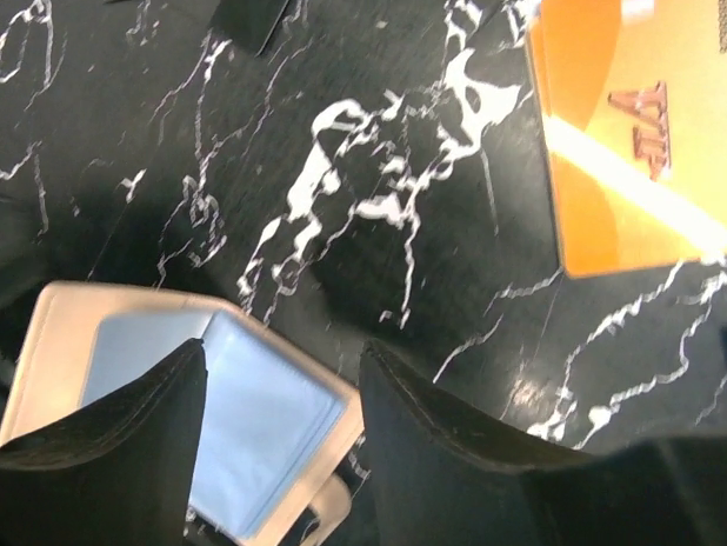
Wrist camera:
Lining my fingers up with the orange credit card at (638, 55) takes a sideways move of 112 mm to the right.
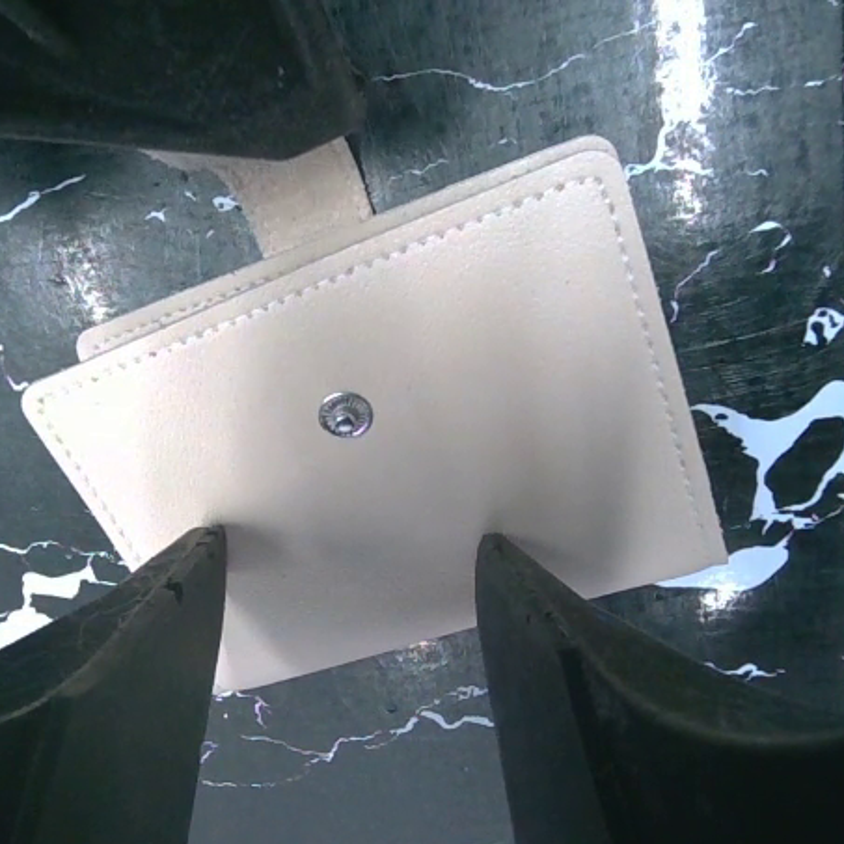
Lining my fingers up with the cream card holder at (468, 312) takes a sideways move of 20 mm to the right.
